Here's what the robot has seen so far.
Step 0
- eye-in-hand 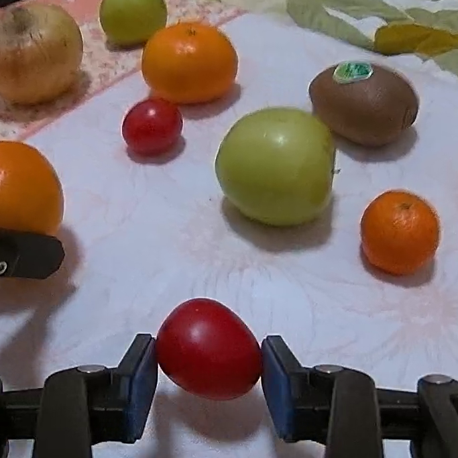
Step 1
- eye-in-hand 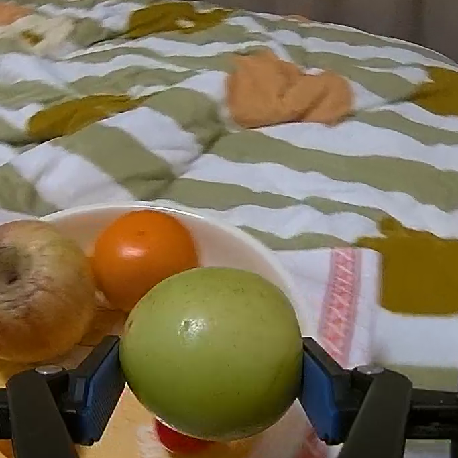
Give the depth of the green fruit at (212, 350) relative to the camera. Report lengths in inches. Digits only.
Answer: 4.5
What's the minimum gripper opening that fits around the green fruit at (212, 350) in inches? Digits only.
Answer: 1.8
